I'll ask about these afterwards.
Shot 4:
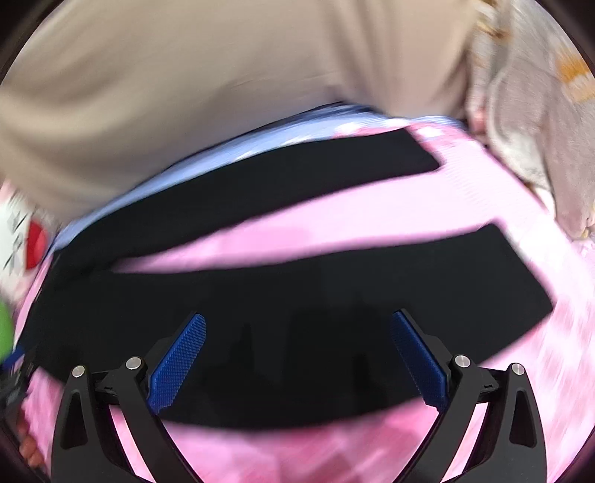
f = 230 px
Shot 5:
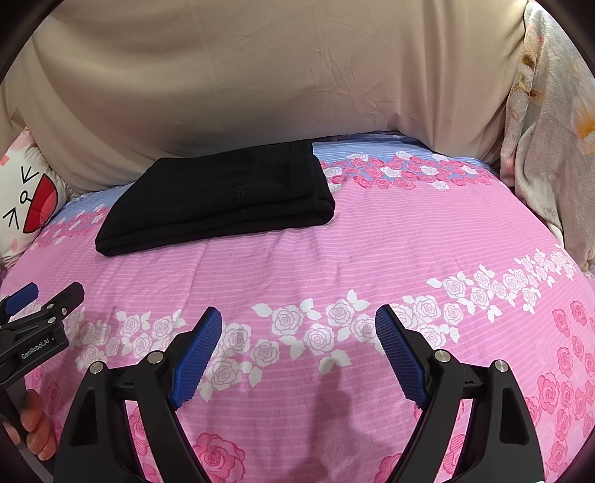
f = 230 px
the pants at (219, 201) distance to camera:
221 mm.
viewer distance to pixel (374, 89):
330 mm.
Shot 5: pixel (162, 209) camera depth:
232 mm.
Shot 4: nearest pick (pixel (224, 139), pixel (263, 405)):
Pixel (263, 405).
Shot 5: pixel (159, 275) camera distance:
205 mm.
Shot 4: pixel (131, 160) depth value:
371 mm.
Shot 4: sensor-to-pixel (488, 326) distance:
125 mm.
